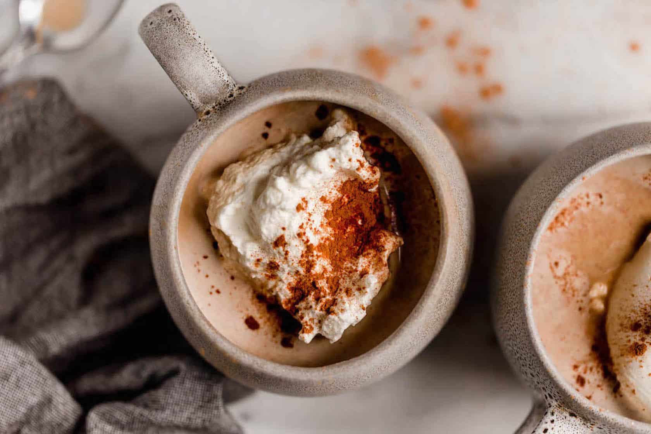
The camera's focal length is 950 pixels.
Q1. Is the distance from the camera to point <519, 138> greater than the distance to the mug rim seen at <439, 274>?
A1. yes

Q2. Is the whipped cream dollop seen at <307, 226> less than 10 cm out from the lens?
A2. no

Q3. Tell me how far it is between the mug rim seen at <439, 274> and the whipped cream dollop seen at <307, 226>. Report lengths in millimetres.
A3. ~38 mm

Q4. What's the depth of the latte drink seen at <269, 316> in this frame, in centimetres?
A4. ~28.0 cm

